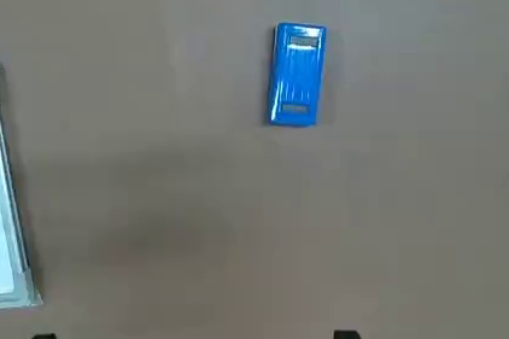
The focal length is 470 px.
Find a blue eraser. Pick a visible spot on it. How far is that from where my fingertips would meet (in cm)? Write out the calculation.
Where the fingertips would meet: pixel (200, 334), depth ~ 15.6 cm
Blue eraser: pixel (300, 42), depth ~ 50.1 cm
Forward = object depth - fingertip depth = 50.1 - 15.6 = 34.5 cm
Right of the fingertips ~ 8.9 cm
Down from the fingertips ~ -19.2 cm
Distance = sqrt(forward**2 + right**2 + down**2) = sqrt(34.5**2 + 8.9**2 + (-19.2)**2) = 40.5 cm
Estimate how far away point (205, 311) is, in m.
0.59
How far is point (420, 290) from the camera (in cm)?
58.5
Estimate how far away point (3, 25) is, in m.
0.53
